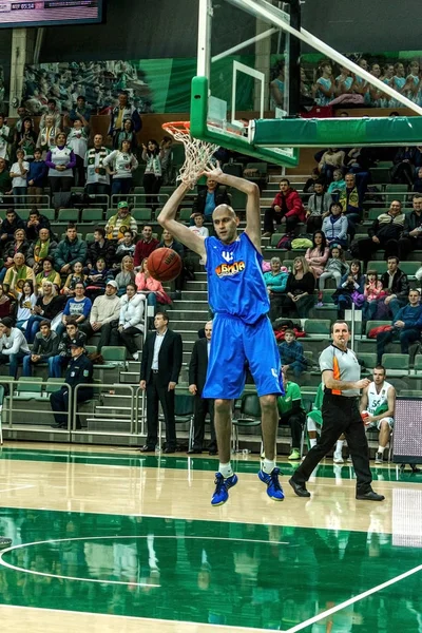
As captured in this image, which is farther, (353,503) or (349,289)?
(349,289)

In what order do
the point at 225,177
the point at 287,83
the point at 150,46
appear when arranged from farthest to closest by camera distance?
1. the point at 150,46
2. the point at 287,83
3. the point at 225,177

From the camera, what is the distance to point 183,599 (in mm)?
6590

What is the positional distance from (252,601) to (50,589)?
1.26m

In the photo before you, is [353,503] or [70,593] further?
[353,503]

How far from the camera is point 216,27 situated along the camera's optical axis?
9234 millimetres

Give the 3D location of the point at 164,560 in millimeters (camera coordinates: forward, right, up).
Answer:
(7852, -331, -1720)

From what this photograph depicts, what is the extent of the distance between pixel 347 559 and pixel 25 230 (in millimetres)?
15001

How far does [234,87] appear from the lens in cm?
945

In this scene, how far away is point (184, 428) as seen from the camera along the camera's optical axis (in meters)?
17.1

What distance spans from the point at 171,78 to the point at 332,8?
3959 mm

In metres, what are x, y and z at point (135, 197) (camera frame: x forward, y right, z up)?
(22.83, -1.54, 2.43)

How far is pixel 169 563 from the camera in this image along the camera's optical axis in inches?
304

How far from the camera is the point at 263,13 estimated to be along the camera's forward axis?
9.74 metres

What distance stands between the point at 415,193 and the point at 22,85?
11036mm

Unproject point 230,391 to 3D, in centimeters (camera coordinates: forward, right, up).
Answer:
(755, 13, -51)

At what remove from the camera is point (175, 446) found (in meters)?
16.0

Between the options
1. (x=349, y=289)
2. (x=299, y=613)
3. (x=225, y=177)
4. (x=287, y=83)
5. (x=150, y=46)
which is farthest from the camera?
(x=150, y=46)

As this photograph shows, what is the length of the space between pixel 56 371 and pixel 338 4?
11310 millimetres

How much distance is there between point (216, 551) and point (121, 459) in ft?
22.6

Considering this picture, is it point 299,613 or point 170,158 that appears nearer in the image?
point 299,613

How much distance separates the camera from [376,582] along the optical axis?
7.23 metres

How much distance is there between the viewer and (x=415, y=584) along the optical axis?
7164 mm
